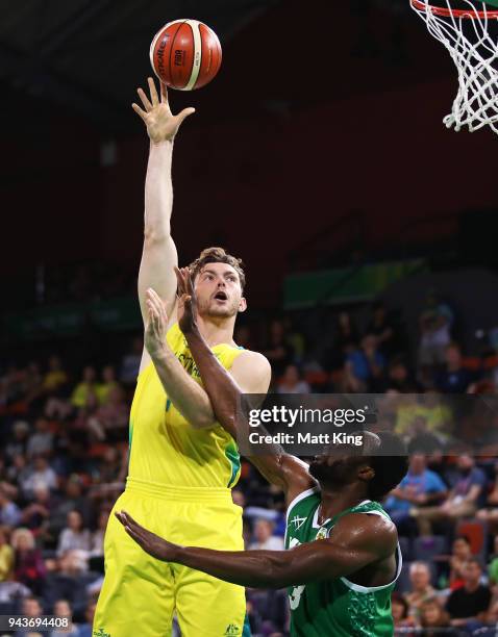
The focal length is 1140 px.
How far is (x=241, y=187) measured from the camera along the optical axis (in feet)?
66.0

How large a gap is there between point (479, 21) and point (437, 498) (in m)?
5.05

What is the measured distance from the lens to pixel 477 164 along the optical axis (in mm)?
17016

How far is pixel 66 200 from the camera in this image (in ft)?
72.9

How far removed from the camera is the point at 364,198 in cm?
1827

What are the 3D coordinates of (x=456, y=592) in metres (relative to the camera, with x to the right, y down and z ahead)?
(1.54, 2.03, 8.42)

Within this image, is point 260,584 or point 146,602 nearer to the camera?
point 260,584

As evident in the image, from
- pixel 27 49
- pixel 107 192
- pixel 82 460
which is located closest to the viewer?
pixel 82 460

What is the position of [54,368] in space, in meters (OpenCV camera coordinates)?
(-2.85, 0.74, 16.69)

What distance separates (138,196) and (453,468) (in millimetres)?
12071

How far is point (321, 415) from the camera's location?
4.68 m

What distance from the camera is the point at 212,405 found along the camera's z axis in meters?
4.38

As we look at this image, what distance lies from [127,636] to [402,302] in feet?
33.5

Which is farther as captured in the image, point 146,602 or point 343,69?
point 343,69

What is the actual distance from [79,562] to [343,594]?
6.93m

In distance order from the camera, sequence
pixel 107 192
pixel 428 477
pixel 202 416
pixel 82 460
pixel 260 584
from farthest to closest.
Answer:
pixel 107 192, pixel 82 460, pixel 428 477, pixel 202 416, pixel 260 584

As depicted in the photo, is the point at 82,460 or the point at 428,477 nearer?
the point at 428,477

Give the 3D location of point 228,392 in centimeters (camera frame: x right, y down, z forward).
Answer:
(-8, 29, 435)

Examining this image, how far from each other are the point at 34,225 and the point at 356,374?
36.9ft

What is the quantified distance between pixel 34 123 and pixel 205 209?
3.67 m

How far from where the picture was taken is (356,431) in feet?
13.1

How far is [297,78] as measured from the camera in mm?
19328

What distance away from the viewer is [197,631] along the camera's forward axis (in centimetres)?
446
